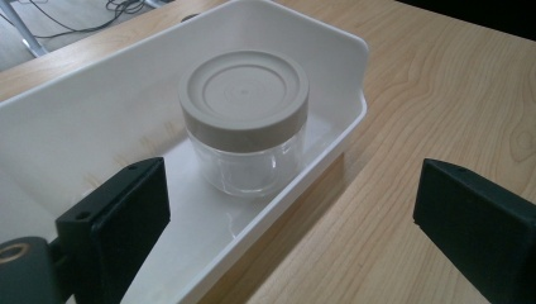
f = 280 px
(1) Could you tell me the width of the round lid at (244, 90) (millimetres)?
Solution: 71
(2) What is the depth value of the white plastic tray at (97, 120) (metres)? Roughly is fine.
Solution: 0.20
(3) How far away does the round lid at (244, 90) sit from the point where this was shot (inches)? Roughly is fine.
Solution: 7
